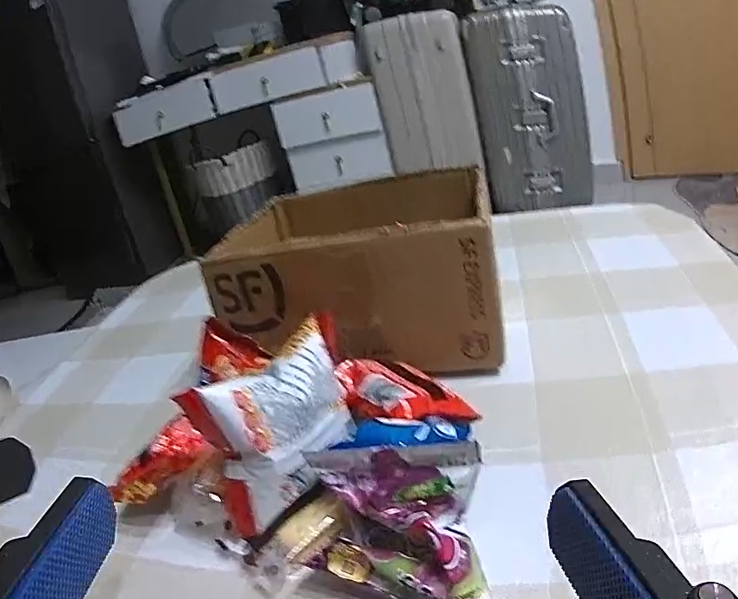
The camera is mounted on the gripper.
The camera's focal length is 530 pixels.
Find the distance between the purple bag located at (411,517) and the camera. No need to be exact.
Approximately 0.2 metres
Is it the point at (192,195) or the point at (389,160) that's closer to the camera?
The point at (389,160)
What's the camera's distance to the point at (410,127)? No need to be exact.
Approximately 1.8 metres
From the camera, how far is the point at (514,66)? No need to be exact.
Approximately 1.6 metres
